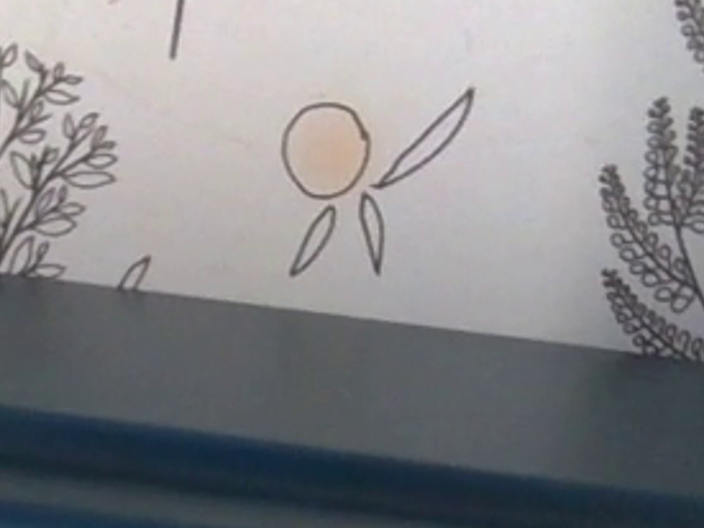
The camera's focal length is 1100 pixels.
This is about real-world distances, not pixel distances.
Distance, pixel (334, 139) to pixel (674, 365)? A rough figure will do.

Approx. 4 centimeters.

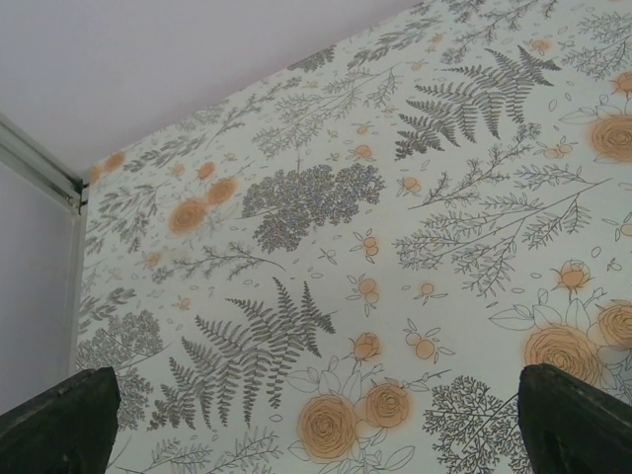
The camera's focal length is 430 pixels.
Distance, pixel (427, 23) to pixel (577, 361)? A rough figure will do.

Approx. 35 centimeters.

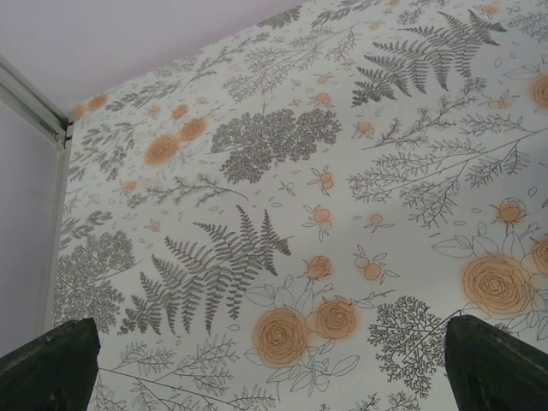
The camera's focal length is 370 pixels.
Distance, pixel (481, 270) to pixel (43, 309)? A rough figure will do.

Approx. 40 centimeters.

